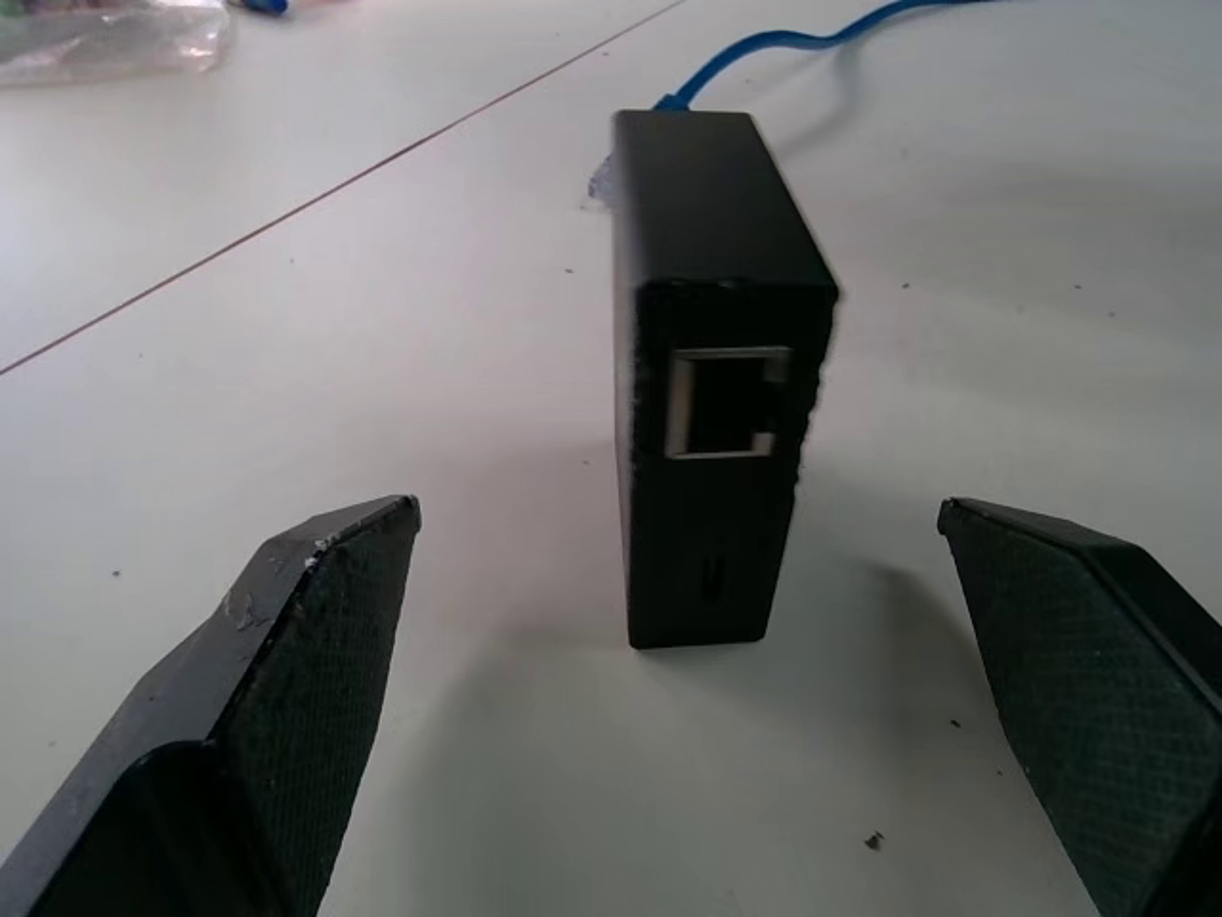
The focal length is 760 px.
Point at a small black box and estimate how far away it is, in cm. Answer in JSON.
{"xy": [711, 365], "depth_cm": 7.5}
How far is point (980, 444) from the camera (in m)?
0.123
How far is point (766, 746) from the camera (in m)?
0.095
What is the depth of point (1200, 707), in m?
0.059
